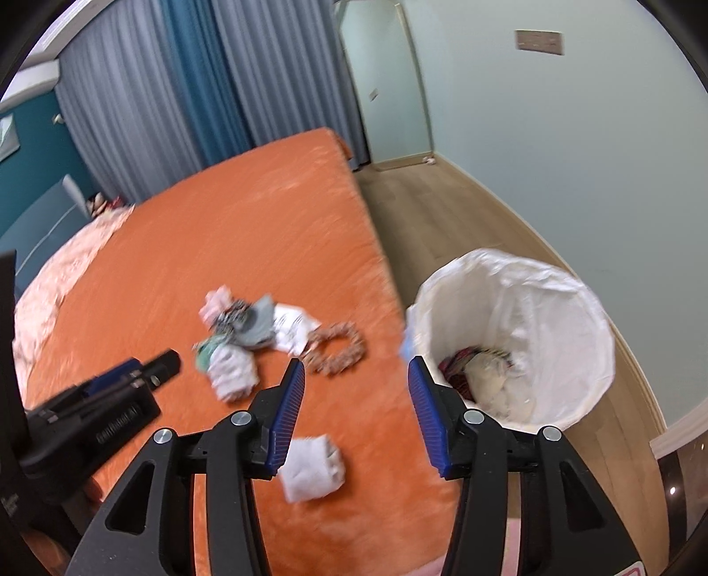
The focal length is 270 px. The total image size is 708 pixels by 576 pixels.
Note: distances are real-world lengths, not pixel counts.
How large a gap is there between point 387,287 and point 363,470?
0.255 meters

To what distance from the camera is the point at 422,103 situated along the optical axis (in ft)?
5.274

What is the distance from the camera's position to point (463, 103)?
3.806 ft

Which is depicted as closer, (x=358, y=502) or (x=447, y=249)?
(x=358, y=502)

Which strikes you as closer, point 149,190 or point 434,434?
point 434,434

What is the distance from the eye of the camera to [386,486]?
210 millimetres

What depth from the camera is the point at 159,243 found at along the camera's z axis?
2.406ft

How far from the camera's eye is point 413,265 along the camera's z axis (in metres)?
1.114

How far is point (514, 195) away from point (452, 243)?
410mm

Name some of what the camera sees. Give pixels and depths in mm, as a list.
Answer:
- white liner [522, 310]: 354 mm
- lone white crumpled tissue [312, 468]: 201 mm

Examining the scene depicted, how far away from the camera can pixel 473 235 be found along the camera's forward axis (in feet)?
3.873

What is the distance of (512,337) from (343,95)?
1873 millimetres

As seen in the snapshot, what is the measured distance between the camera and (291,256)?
483 mm

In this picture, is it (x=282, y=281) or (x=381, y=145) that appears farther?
(x=381, y=145)

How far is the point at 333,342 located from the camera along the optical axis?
0.336 metres

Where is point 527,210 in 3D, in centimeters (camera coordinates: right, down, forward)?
(77.8, -40.0, 102.4)

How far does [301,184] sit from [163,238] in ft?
1.701

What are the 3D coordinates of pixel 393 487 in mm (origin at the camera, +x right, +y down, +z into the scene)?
(35, 174, 209)
